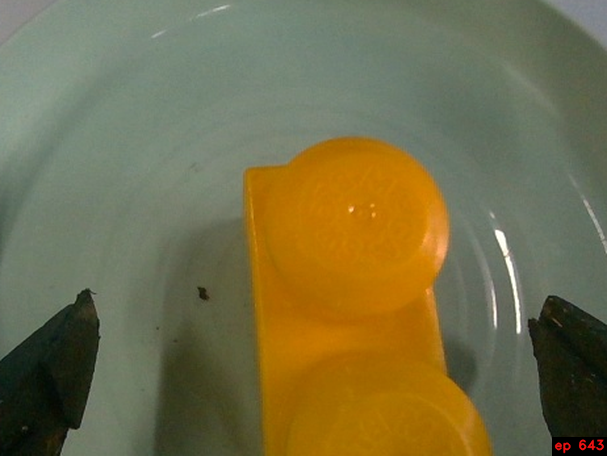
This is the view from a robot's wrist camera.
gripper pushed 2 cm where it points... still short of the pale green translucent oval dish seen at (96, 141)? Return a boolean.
True
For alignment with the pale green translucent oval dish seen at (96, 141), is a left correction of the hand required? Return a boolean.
True
